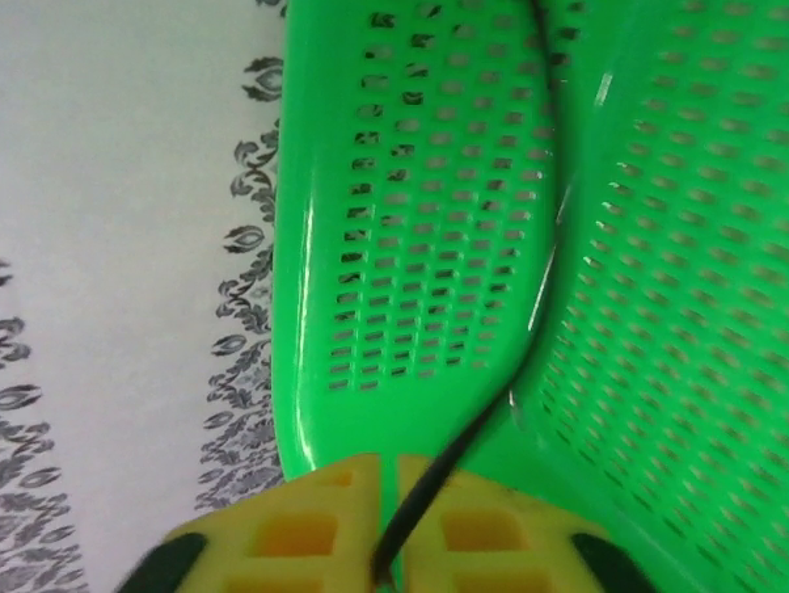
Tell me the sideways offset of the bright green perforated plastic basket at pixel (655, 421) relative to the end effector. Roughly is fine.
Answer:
Roughly 3 inches to the right.
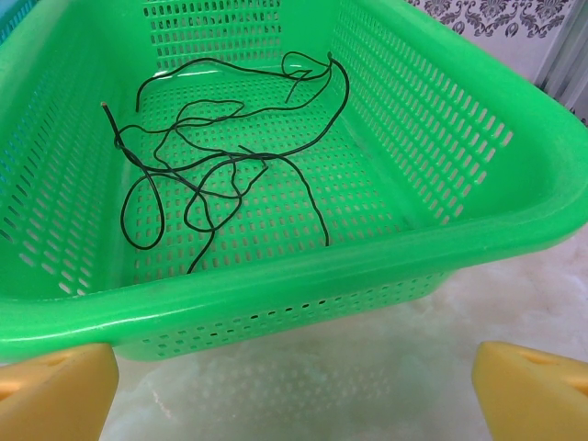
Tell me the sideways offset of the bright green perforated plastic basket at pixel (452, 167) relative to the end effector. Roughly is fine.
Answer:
Roughly 4 inches to the right.
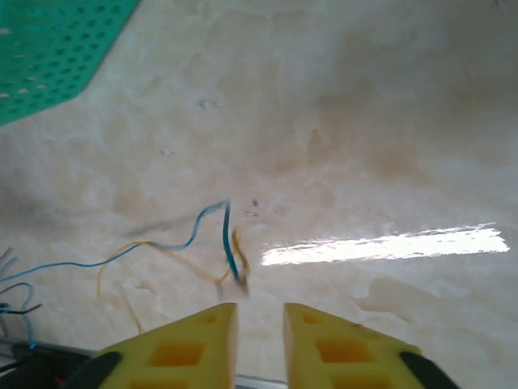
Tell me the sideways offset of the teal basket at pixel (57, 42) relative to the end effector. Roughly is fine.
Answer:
Roughly 5 inches to the left.
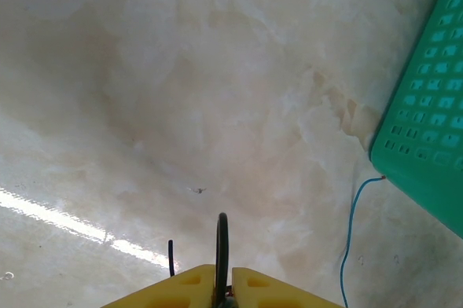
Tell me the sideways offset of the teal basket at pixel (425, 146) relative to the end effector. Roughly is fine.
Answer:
Roughly 5 inches to the right.
